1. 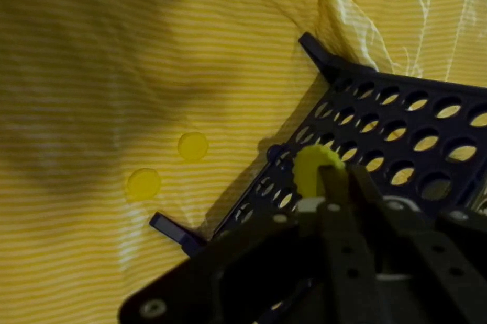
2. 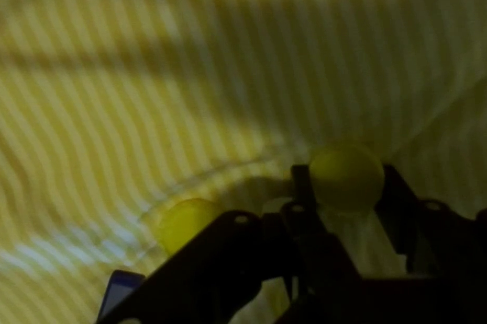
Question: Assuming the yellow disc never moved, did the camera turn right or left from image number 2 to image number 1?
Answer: right

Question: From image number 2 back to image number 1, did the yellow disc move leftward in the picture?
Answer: yes

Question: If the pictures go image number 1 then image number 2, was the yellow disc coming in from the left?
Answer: yes

